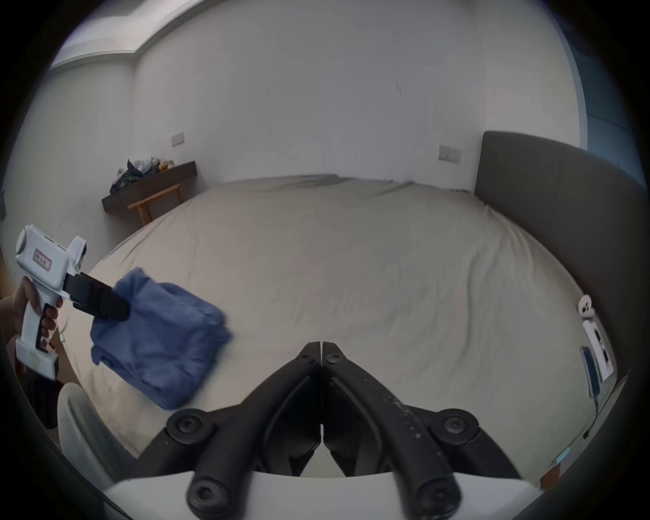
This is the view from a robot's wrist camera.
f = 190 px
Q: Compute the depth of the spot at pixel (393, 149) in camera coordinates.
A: 1.100 m
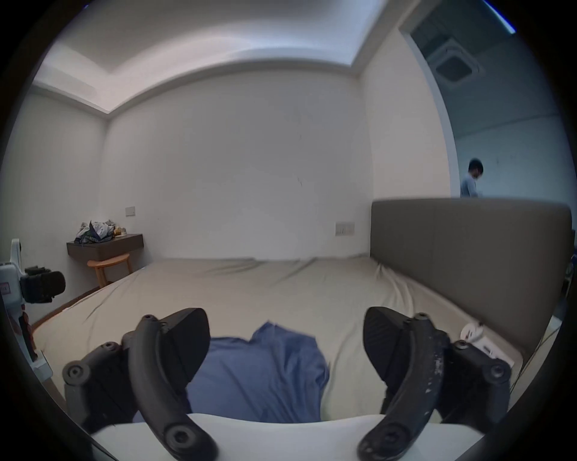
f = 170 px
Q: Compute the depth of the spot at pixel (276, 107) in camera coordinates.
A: 1.284 m
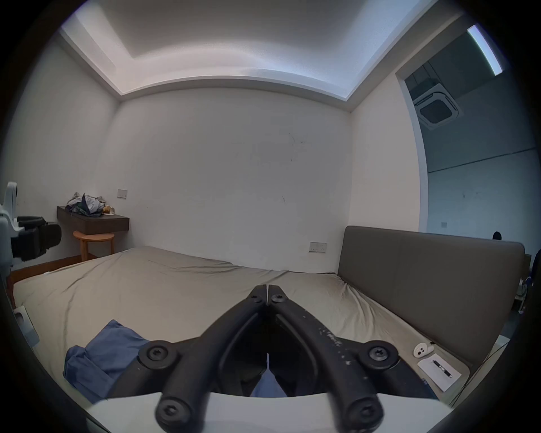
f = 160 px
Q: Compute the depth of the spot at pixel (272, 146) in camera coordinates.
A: 1.447 m
